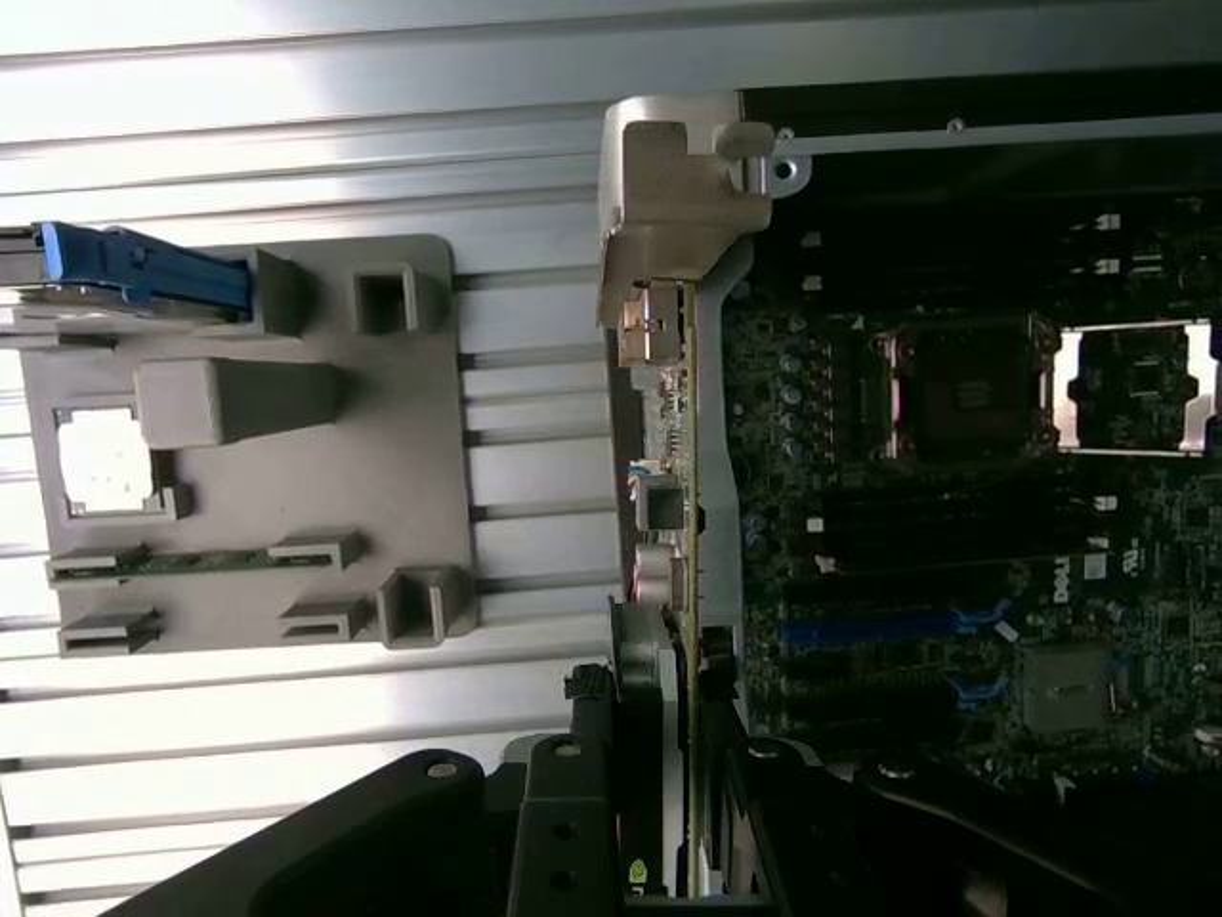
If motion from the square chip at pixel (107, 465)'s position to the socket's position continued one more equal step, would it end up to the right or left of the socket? Right.
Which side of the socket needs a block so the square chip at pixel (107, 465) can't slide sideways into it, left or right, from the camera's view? Left.
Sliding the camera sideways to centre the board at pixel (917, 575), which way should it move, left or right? Right.
